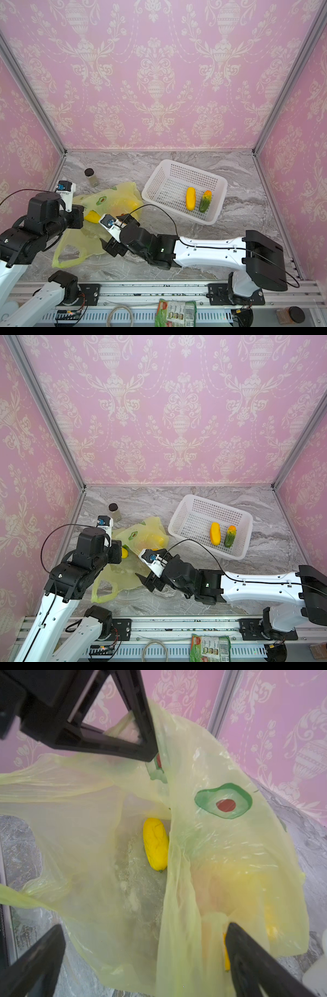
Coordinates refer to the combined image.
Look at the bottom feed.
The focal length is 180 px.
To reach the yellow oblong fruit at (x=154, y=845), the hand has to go right.
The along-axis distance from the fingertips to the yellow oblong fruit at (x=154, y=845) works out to 230mm.
